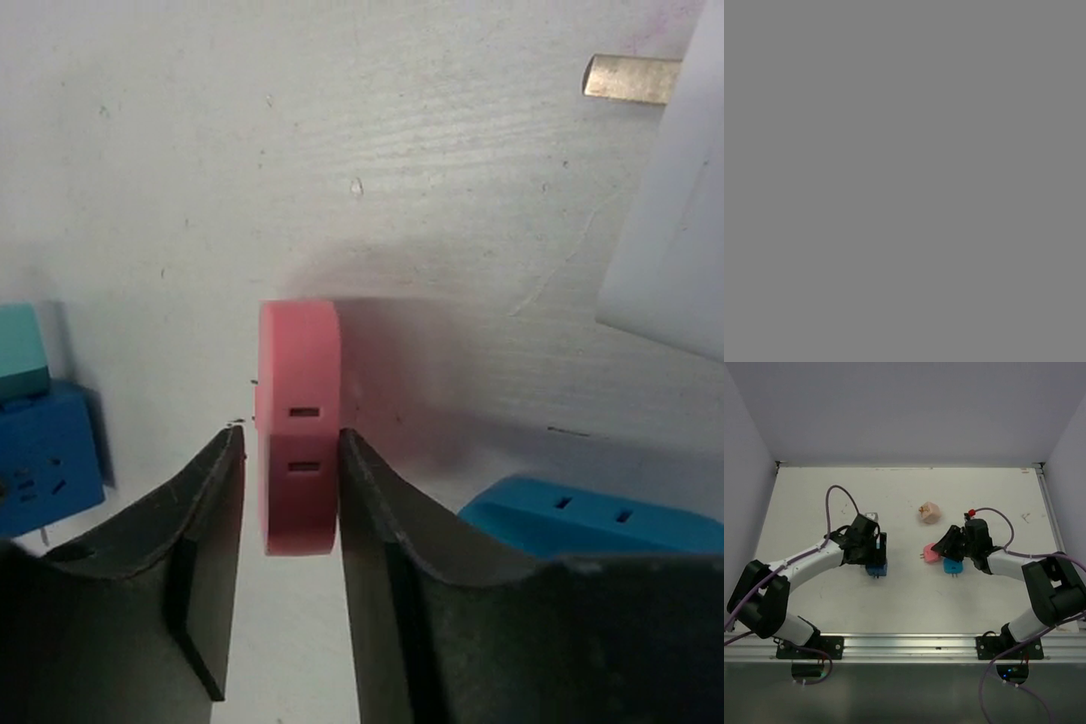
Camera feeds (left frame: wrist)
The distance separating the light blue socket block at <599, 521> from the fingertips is 72 mm.
